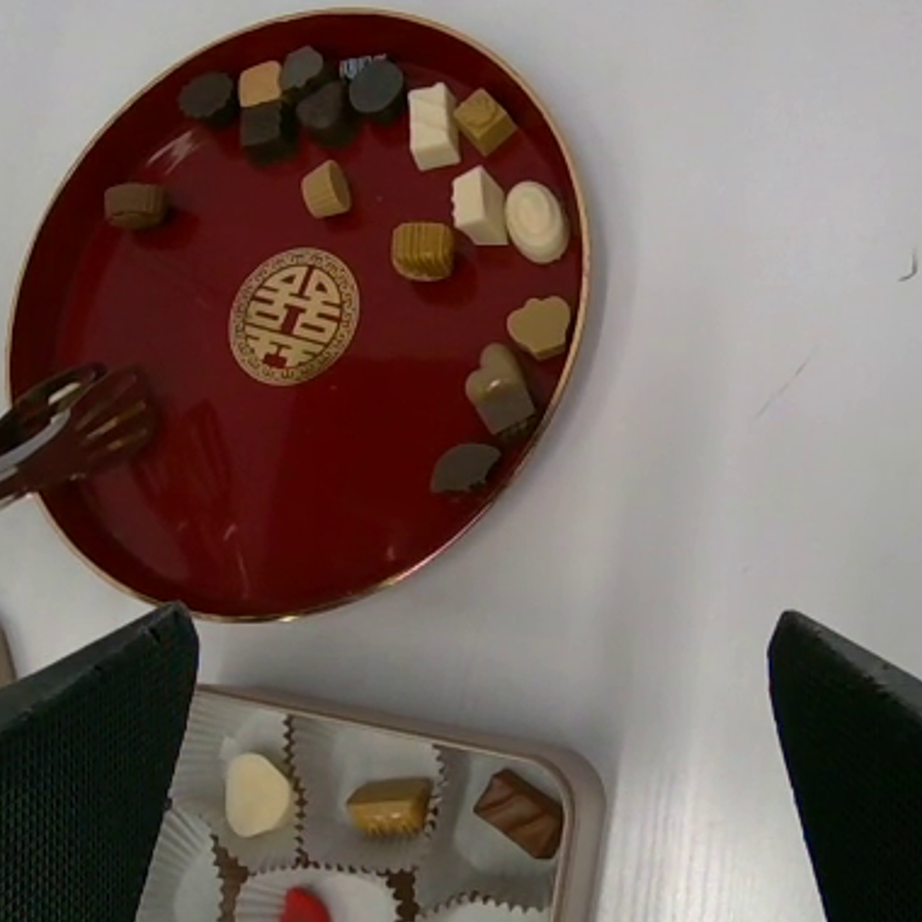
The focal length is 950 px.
If the gold emblem slid sideways at a constant speed, which way, right or left, would get it out of the photo sooner?

left

To move the gold emblem off the picture by the shortest route, should it be slid left or right?

left

If a lidar swept both from the same distance, which of the gold emblem or the red plate near column 280, row 503 would it hit with fewer beams?

the gold emblem

If you rescaled a life-size picture of the gold emblem to the real size of the red plate near column 280, row 503, would it get bigger?

yes

